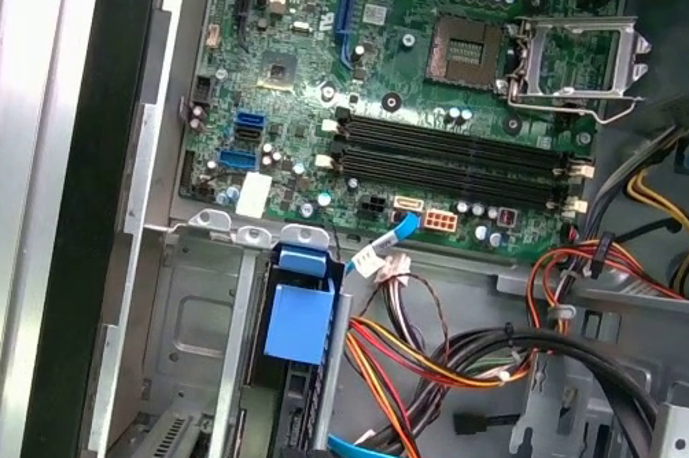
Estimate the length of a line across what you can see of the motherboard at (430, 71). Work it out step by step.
Physical size ≈ 22.2 cm
Edge pixels: (203, 37), (576, 94)
Apparent size = √((576 - 203)² + (94 - 37)²) = 377 px
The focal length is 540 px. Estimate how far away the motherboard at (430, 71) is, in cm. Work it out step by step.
Distance from the camera = focal length × physical size / apparent size = 540 × 22.2 / 377 = 31.8 cm
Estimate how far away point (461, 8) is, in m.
0.328
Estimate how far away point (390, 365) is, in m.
0.346
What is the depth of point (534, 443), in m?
0.292
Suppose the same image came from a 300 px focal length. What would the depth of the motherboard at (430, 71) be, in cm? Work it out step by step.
Distance from the camera = focal length × physical size / apparent size = 300 × 22.2 / 377 = 17.7 cm
